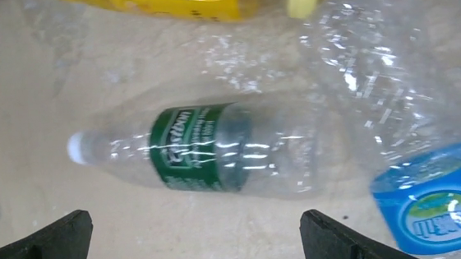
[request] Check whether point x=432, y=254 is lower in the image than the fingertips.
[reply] Yes.
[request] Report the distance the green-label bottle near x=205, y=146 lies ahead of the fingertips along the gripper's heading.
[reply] 8cm.
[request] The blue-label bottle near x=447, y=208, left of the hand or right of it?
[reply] Right.
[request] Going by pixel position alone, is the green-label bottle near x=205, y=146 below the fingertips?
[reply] No.
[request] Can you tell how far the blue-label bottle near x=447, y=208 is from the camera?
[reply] 17cm.
